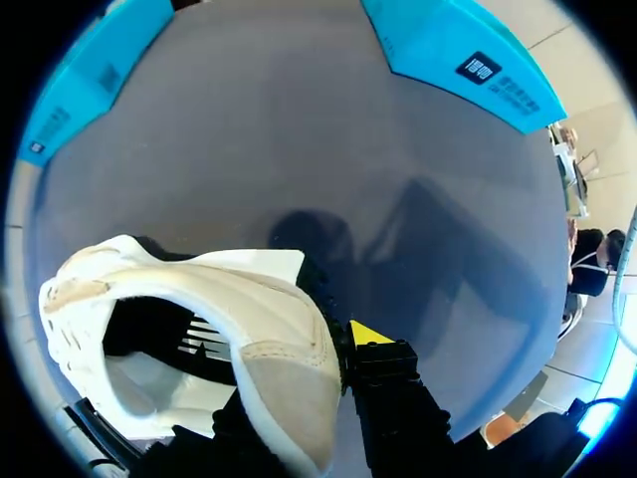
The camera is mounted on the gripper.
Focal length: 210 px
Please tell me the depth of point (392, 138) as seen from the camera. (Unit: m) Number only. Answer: 0.191
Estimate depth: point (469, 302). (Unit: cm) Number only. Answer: 20.9
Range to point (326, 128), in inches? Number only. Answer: 7.0
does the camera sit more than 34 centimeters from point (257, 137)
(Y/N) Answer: N
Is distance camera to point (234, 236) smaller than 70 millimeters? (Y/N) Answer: N
